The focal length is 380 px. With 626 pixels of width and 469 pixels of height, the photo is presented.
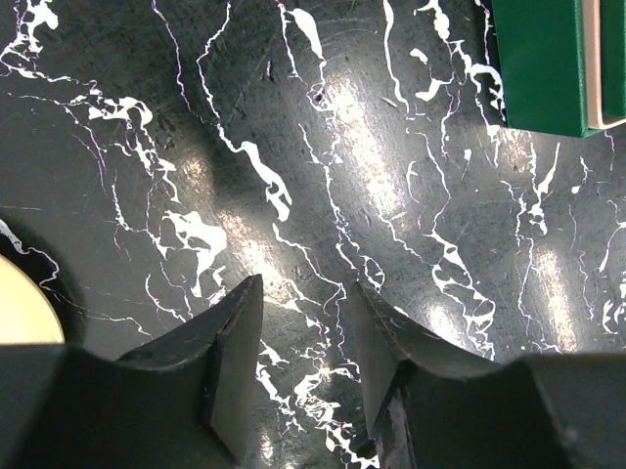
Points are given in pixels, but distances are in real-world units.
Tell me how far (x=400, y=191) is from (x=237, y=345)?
0.562ft

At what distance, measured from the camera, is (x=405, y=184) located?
0.789 ft

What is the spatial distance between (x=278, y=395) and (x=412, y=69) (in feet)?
0.785

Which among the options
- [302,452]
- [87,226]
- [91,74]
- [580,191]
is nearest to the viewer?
[91,74]

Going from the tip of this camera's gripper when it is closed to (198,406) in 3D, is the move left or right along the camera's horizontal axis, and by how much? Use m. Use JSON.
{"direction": "left", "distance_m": 0.019}

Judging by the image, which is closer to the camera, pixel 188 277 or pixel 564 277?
pixel 188 277

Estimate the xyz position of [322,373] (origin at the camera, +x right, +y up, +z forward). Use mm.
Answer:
(6, -101, 284)

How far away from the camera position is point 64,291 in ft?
0.747

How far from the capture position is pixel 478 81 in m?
0.225

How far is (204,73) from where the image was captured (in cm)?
19.9

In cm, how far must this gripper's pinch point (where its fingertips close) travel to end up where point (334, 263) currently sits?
10.4

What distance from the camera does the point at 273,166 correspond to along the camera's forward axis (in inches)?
8.76

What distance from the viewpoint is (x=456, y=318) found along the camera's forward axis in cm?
28.7

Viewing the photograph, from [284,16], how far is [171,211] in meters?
0.123

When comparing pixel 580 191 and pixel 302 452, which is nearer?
pixel 580 191

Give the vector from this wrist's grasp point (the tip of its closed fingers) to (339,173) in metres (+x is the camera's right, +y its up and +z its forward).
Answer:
(0.017, 0.058, 0.082)

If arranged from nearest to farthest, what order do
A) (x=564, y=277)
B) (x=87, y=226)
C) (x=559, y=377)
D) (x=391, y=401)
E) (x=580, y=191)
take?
(x=559, y=377)
(x=391, y=401)
(x=87, y=226)
(x=580, y=191)
(x=564, y=277)

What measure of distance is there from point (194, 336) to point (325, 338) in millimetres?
196

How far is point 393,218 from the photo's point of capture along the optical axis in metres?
0.248

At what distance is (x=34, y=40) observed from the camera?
7.14 inches

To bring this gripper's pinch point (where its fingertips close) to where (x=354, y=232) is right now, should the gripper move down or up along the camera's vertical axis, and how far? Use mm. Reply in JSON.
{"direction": "up", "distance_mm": 23}

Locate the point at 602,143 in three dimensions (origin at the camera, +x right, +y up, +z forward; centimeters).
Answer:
(19.4, 6.4, 25.4)

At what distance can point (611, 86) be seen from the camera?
0.564ft

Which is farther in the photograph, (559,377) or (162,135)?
(162,135)

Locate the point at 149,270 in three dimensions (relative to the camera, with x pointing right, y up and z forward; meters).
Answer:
(-0.101, -0.020, 0.232)

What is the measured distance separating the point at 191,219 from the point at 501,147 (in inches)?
7.84

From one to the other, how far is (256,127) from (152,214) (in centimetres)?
7.9
